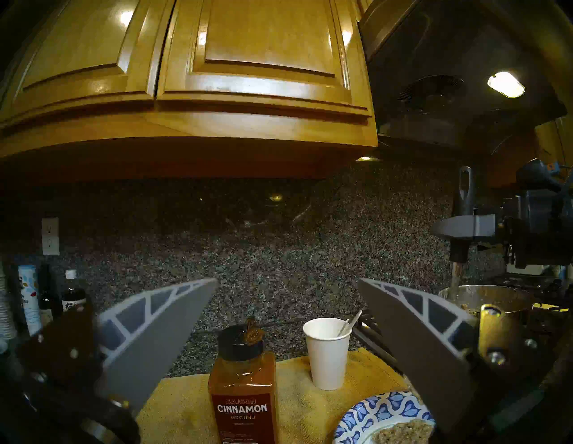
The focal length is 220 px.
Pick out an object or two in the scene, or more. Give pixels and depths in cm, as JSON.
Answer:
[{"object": "spoon", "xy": [356, 317], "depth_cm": 37.2}, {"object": "cinnamon", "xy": [243, 393], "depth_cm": 20.9}]

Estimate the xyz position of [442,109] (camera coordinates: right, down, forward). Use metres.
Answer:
(0.514, -0.370, 0.626)

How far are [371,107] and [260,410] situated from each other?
0.538 metres

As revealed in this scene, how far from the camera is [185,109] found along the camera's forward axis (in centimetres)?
35.8

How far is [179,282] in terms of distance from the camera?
595mm

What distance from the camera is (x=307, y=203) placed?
700 millimetres

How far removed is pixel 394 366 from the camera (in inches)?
15.49

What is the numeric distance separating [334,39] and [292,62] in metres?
0.133

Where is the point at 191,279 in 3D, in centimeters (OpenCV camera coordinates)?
(-27.1, 16.4, 60.4)

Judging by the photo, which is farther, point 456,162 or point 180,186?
point 456,162

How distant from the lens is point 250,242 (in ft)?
2.132

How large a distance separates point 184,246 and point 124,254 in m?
0.172

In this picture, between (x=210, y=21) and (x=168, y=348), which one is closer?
(x=168, y=348)

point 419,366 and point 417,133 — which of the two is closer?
point 419,366

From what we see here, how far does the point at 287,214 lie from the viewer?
2.237ft

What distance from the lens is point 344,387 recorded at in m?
0.352

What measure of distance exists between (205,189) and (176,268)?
24.2cm

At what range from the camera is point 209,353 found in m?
0.497
